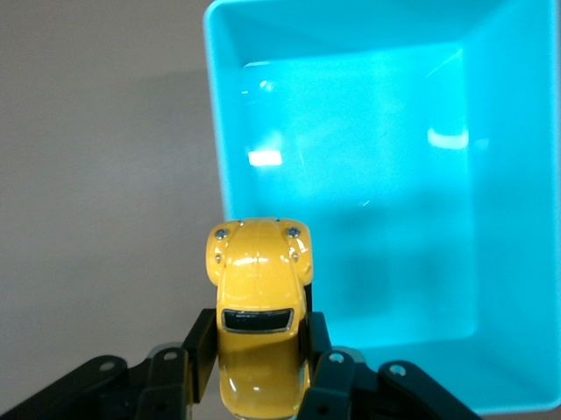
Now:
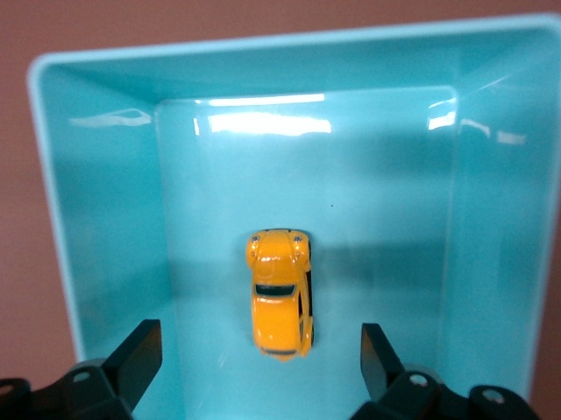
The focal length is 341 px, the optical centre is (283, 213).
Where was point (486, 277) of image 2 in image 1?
[506, 159]
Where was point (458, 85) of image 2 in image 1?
[463, 42]
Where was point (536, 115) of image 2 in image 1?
[529, 34]
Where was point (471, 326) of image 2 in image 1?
[498, 203]
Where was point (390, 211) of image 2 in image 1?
[424, 137]
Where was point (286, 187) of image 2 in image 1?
[345, 126]
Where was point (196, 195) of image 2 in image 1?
[274, 138]
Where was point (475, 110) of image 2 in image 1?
[478, 55]
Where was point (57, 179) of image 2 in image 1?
[217, 91]
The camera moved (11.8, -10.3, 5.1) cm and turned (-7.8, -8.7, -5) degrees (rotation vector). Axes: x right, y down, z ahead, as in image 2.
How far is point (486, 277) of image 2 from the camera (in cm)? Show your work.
Match in image 1: (506, 159)
Lens distortion: small
With the camera's turn undone = (506, 159) rotated by (7.8, 8.7, 5) degrees = (604, 125)
Shift in y = 125 - 277 = -152 px
Pixels from centre = 125 - 213 = -88 px
Depth = (focal length × move down - pixels from centre × move ahead) / shift = (341 × (-10.3) - (-88) × 5.1) / (-152) = (-3512.3 - (-448.8)) / (-152) = -3063.5 / (-152) = 20.2 cm
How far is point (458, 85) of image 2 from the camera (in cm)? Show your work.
Match in image 1: (463, 42)
Lens distortion: small
With the camera's turn undone = (463, 42) rotated by (7.8, 8.7, 5) degrees = (576, -22)
Shift in x = 576 - 458 = 118 px
Pixels from centre = 576 - 283 = 293 px
Depth = (focal length × move right - pixels from centre × move ahead) / shift = (341 × 11.8 - 293 × 5.1) / 118 = (4023.8 - 1494.3) / 118 = 2529.5 / 118 = 21.4 cm
